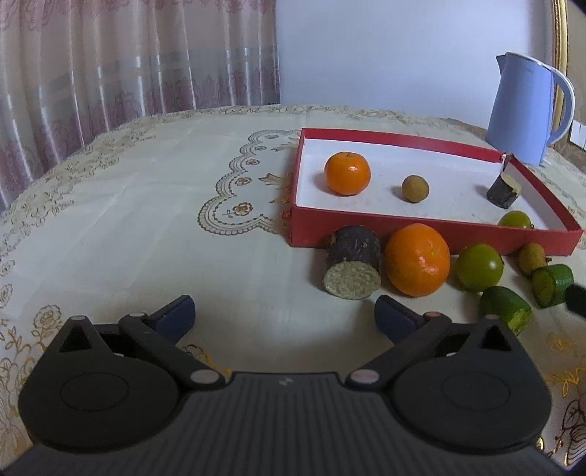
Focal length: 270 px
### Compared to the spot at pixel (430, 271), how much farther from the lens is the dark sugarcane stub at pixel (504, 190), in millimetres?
89

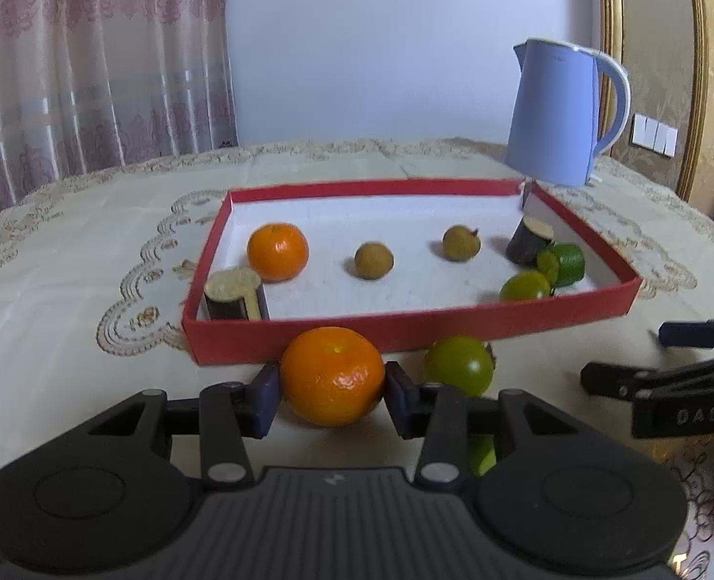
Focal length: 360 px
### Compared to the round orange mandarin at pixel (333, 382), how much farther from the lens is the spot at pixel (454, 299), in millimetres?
113

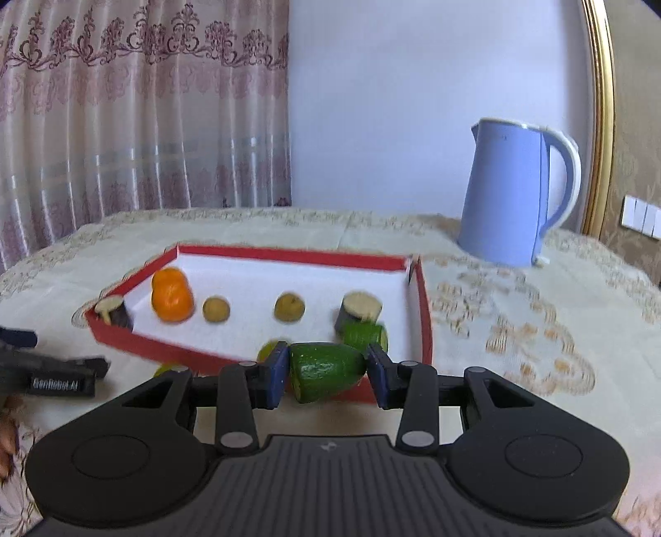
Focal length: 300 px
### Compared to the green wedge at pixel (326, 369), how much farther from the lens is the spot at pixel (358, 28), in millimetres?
803

